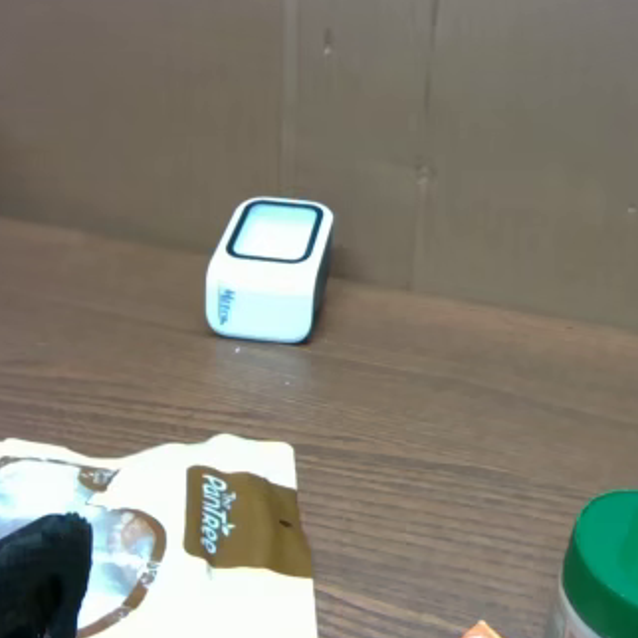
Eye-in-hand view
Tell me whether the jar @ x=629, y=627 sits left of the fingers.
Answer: no
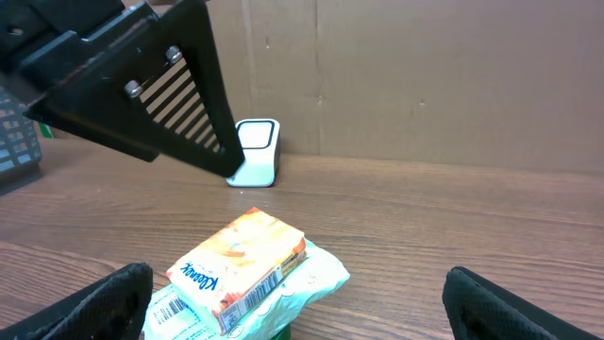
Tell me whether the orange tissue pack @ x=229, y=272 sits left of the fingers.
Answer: yes
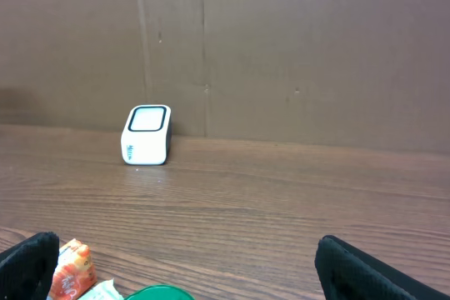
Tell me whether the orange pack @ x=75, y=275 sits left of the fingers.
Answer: yes
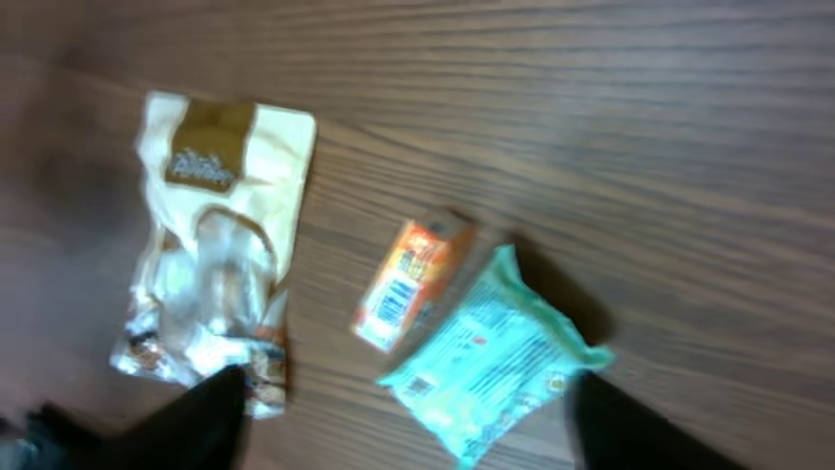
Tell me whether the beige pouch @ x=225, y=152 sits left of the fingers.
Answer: yes
